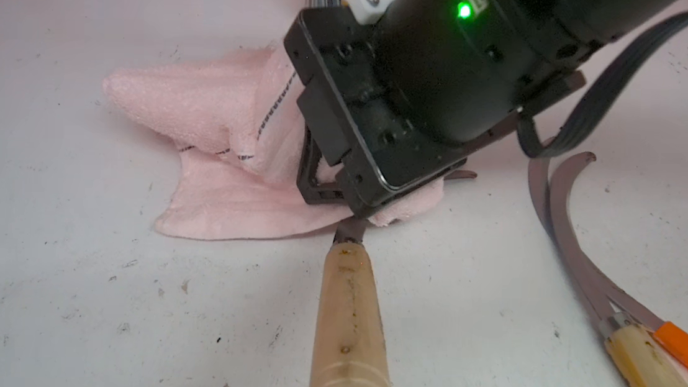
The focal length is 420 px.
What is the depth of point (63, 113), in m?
0.304
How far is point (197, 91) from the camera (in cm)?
24.6
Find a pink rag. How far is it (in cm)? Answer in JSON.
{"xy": [220, 106], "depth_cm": 24.4}
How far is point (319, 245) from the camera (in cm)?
25.5
